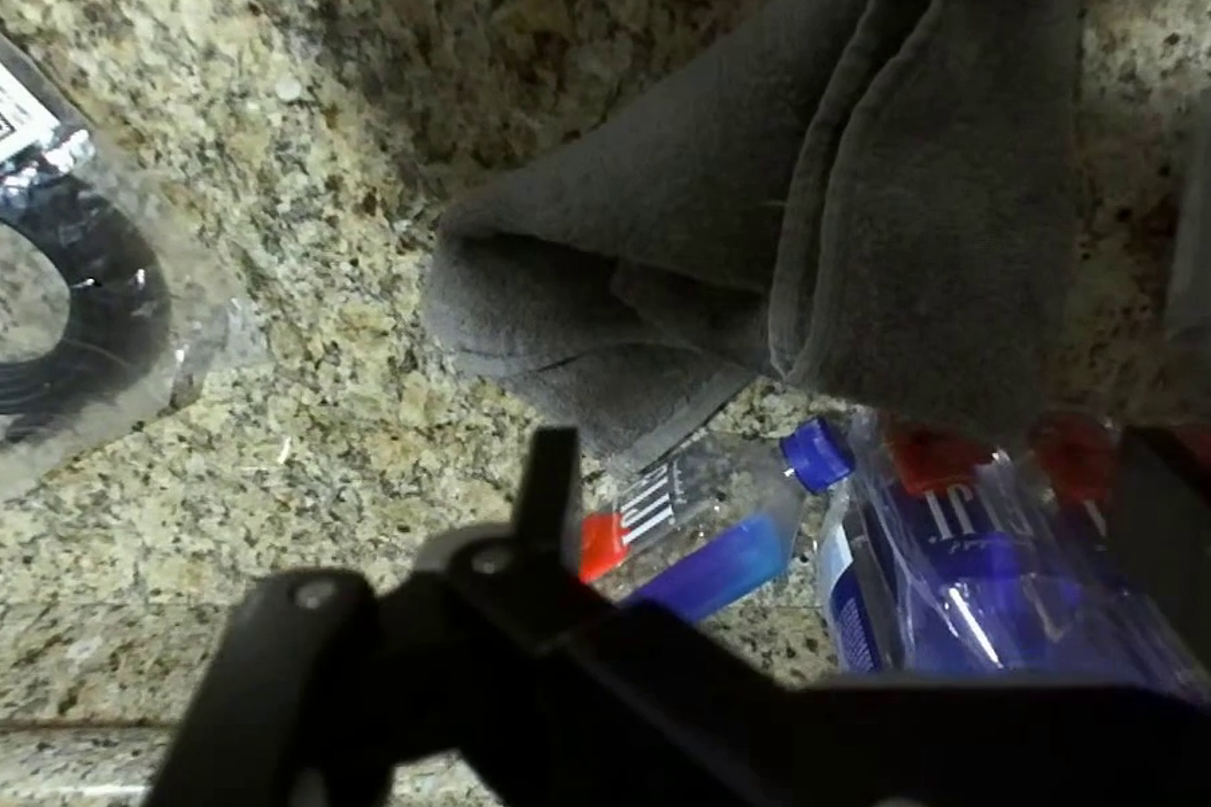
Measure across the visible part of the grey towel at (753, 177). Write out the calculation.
Real span ≈ 20.8 cm
Opposite edges: (498, 177), (1077, 177)
Span in the image = 1077 − 498 = 579 px
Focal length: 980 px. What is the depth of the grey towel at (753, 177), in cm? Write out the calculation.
Depth = focal length × real span / span in the image = 980 × 20.8 / 579 = 35.2 cm
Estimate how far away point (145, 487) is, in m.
0.478
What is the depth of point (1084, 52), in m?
0.384
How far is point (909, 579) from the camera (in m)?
0.383
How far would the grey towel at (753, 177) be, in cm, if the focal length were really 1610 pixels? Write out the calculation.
Depth = focal length × real span / span in the image = 1610 × 20.8 / 579 = 57.8 cm
